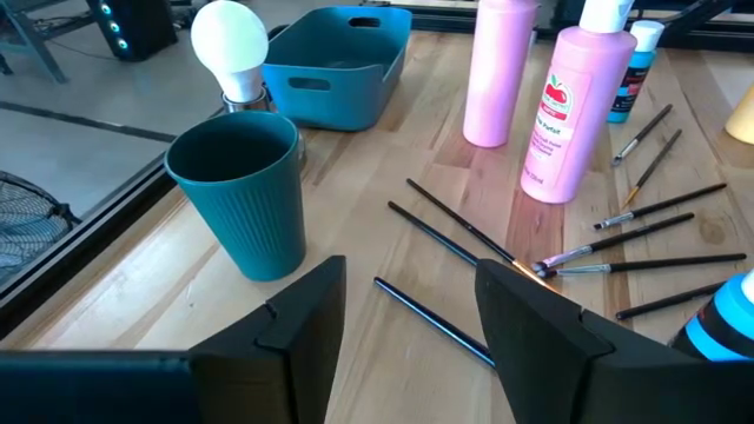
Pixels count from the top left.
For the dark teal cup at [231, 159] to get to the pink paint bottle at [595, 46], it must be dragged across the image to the right.
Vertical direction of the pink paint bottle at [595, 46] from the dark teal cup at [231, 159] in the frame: up
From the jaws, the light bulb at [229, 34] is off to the left as seen in the photo.
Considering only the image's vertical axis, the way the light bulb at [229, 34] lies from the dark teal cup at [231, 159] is up.
